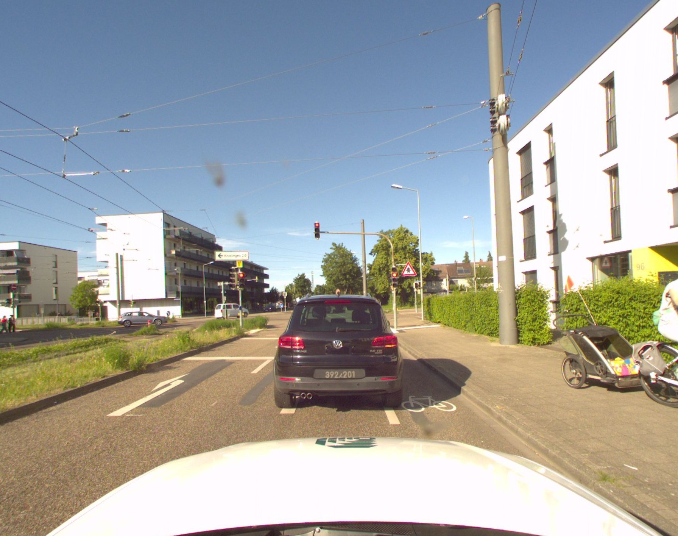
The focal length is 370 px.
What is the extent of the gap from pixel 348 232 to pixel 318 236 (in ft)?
5.33

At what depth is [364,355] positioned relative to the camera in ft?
15.4

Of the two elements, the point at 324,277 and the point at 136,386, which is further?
the point at 324,277

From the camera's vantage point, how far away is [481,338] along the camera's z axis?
491 inches

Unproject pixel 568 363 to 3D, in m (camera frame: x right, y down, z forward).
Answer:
(3.68, 1.52, 5.77)

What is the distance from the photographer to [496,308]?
12390mm

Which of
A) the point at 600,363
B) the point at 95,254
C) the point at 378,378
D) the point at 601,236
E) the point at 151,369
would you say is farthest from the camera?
the point at 95,254

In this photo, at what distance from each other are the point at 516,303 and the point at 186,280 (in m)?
62.3

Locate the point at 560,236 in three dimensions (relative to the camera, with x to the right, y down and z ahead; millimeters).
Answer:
(8690, -1201, 14464)

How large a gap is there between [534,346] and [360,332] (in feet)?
23.7

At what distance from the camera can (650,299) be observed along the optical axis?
4444 millimetres

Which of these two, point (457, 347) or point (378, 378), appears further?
point (457, 347)

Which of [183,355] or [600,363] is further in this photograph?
[183,355]

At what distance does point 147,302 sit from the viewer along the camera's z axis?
58.6 metres

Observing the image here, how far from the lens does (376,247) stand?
173ft

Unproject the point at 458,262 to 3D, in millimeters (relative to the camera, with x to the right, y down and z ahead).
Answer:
(24967, -953, 77027)

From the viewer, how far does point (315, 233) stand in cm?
1971

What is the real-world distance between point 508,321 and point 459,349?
5.97 feet

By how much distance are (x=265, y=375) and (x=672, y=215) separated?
11.1 metres

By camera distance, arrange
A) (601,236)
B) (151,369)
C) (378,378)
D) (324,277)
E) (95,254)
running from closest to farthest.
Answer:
1. (378,378)
2. (151,369)
3. (601,236)
4. (95,254)
5. (324,277)

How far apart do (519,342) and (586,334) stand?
229 inches

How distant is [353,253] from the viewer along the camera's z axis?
68.4 metres

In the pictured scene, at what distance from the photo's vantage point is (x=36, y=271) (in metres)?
62.8
